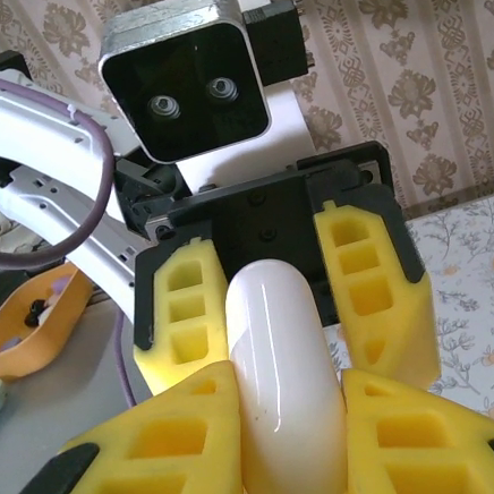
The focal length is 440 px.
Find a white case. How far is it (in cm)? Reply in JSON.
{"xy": [274, 359], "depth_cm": 8.1}
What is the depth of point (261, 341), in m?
0.084
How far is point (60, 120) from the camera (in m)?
0.320
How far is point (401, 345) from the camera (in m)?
0.106
